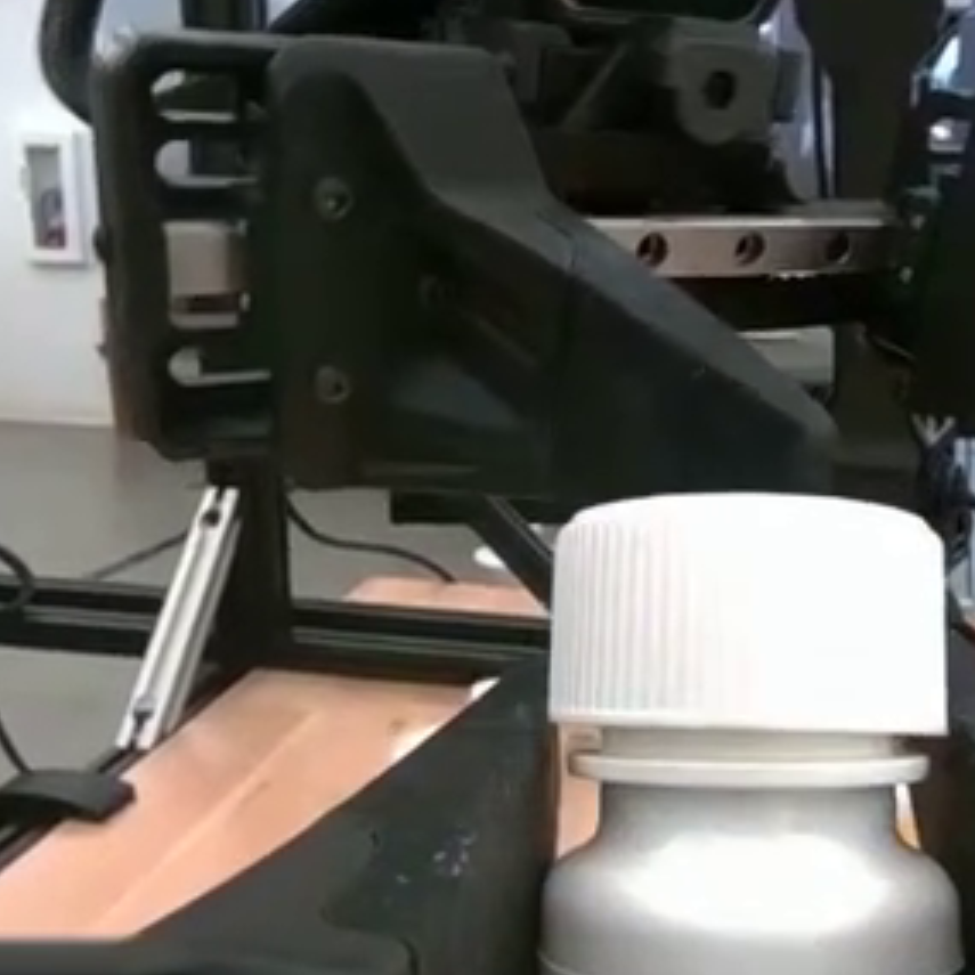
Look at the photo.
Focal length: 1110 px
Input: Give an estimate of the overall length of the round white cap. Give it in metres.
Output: 0.032
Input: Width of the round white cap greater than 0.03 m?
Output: No.
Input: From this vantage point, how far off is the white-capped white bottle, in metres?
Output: 0.078
